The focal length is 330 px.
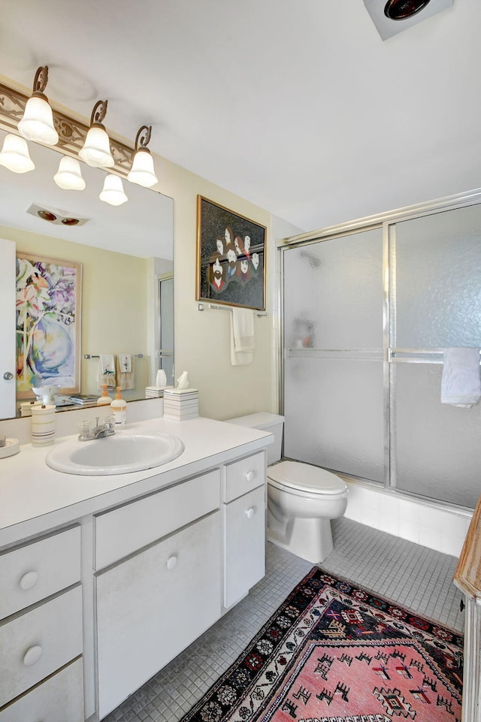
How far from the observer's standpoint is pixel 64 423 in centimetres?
140

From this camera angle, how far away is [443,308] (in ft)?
6.27

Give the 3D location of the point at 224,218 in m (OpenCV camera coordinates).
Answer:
(-0.11, -0.94, 2.14)

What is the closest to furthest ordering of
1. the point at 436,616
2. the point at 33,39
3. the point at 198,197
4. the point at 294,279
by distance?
1. the point at 33,39
2. the point at 436,616
3. the point at 198,197
4. the point at 294,279

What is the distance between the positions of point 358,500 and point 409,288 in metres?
1.46

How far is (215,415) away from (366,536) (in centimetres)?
125

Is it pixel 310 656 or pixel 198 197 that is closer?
pixel 310 656

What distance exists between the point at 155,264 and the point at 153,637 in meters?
1.58

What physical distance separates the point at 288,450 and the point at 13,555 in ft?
6.98

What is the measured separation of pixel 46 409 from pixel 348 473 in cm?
196

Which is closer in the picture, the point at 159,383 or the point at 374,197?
the point at 159,383

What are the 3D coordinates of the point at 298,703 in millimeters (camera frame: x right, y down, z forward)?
(196, 1151, 1095)

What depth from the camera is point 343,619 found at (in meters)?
1.44

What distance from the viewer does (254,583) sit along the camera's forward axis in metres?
1.45

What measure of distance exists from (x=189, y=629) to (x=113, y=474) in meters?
0.66

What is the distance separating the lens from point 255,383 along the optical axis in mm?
2488

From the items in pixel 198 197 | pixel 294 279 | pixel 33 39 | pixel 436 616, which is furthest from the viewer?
pixel 294 279

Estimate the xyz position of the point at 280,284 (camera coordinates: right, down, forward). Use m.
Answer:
(0.33, -0.62, 2.65)

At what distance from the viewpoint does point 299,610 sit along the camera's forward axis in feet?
4.88

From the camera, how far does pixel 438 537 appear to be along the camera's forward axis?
1946 mm

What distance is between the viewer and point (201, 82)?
1305mm

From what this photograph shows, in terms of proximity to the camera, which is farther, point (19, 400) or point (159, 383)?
point (159, 383)

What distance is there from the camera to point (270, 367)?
2.66 metres
